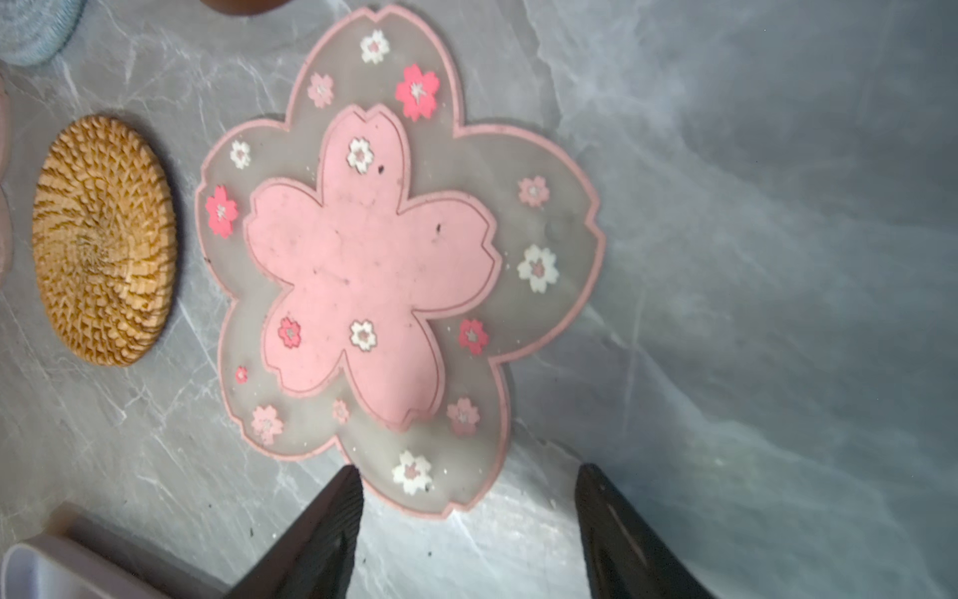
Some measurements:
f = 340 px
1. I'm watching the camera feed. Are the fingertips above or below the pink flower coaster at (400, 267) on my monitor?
below
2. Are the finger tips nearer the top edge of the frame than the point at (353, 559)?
yes
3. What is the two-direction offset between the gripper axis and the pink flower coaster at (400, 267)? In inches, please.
0.9 in to the left and 1.8 in up
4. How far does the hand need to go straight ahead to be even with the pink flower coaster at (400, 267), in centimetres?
4.2 cm
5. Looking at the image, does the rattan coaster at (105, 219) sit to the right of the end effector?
no
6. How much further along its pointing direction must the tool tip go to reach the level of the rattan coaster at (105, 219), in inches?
3.5 in
